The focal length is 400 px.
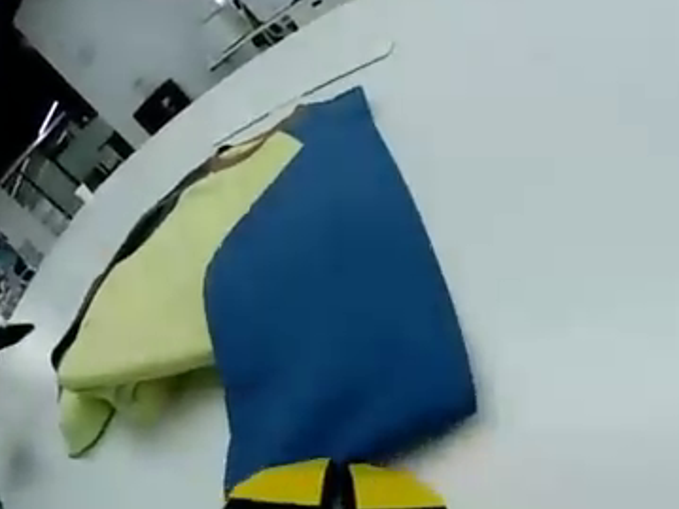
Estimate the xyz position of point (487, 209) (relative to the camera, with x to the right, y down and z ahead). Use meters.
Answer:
(0.066, -0.021, 0.171)

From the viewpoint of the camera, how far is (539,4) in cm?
29.2

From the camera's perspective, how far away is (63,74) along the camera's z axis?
8.296ft

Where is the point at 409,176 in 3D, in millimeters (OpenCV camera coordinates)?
(40, -44, 221)

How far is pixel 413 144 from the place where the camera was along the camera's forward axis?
0.242 m

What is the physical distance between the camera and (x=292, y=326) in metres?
0.157

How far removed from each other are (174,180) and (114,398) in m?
0.452

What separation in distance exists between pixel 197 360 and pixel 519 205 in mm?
166

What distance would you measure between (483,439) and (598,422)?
0.037 m

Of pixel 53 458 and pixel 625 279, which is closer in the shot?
pixel 625 279

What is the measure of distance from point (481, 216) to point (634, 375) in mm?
97

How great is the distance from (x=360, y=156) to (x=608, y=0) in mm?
269

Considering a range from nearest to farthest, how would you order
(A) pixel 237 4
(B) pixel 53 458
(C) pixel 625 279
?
1. (C) pixel 625 279
2. (B) pixel 53 458
3. (A) pixel 237 4

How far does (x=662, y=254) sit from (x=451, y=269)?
8.7cm

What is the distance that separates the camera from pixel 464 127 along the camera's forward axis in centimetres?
22.3

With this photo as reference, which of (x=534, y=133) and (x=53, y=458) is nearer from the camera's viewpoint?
(x=534, y=133)

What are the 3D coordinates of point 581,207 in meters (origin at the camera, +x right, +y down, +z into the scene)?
(0.098, -0.020, 0.141)

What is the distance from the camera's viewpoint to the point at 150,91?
2629mm

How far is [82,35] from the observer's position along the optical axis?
7.504 ft

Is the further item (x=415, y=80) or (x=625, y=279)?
(x=415, y=80)

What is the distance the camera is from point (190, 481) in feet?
0.529

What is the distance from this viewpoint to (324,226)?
0.652 ft

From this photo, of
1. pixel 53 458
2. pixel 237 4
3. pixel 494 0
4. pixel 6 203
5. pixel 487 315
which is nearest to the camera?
pixel 487 315
